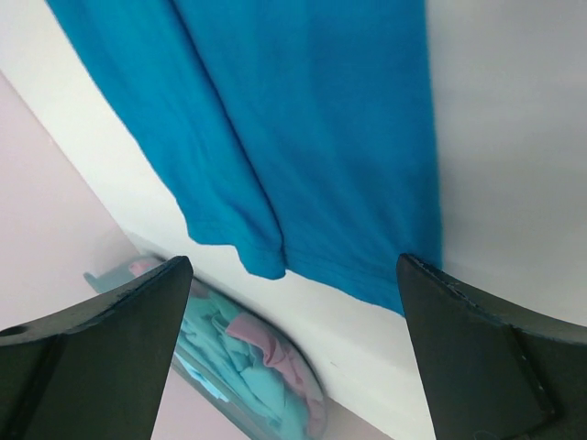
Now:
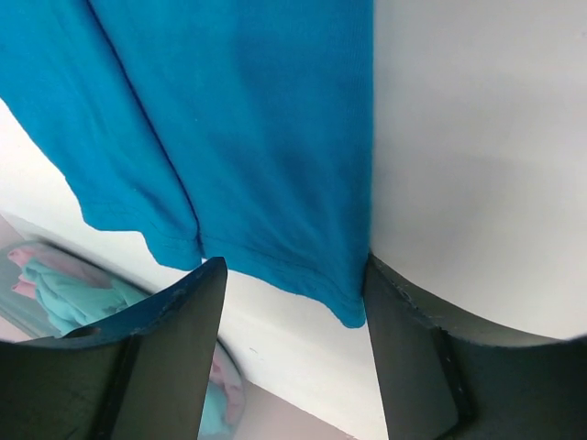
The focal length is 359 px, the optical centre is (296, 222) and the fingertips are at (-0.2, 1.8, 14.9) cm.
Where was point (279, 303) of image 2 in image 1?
[356, 315]
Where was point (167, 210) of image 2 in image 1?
[256, 225]
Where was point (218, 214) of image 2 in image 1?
[300, 227]
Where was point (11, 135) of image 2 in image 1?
[136, 164]
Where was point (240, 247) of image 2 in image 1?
[319, 258]
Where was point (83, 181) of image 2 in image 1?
[189, 201]
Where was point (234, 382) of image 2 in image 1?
[315, 397]
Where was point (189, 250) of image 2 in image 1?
[274, 261]
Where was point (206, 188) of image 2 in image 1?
[289, 204]
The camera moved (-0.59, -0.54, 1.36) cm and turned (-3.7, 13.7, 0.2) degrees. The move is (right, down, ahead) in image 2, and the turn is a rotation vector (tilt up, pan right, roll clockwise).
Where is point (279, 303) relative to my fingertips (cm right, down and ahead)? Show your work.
Same point in image 1: (356, 315)
Lens distortion: small, but there's too little parallax to triangulate reliably
Depth: about 21.8 cm
Right of the camera = (x - centre x) * depth / focal length = (279 - 296) * 21.8 / 359 = -1.0 cm
Down from the camera = (y - centre y) * depth / focal length = (303 - 222) * 21.8 / 359 = 4.9 cm
From the fingertips = (right, down, depth) - fingertips = (-1.0, 4.9, 21.8) - (-0.2, 1.8, 14.9) = (-0.8, 3.1, 6.9) cm
If I closed now, would that point be between the fingertips? no
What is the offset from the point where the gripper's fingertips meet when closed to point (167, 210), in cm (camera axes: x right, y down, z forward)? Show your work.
Same point in image 1: (256, 225)
Lens distortion: small, but there's too little parallax to triangulate reliably
Depth: about 18.2 cm
Right of the camera = (x - centre x) * depth / focal length = (167 - 296) * 18.2 / 359 = -6.5 cm
Down from the camera = (y - centre y) * depth / focal length = (210 - 222) * 18.2 / 359 = -0.6 cm
From the fingertips = (right, down, depth) - fingertips = (-6.5, -0.6, 18.2) - (-0.2, 1.8, 14.9) = (-6.3, -2.4, 3.3) cm
If I closed now, would that point be between the fingertips? no
